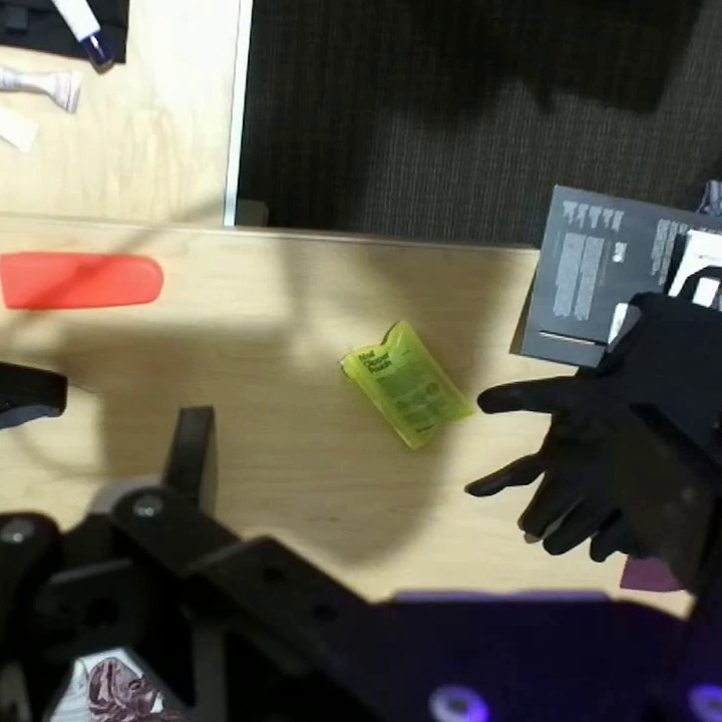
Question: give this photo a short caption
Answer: gloved hand near a small printed packet

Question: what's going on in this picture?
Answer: a black-gloved hand reaches in from the right over a light wood surface with a yellow-green packet, a red object and a dark grey printed box or card, with dark gripper parts in the foreground.

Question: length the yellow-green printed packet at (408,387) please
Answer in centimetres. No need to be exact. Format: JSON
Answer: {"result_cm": 9}

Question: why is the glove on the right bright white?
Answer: it isn't white, the glove on the right is black.

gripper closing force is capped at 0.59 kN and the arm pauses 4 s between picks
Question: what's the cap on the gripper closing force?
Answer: the closing force is capped at 0.59 kN.

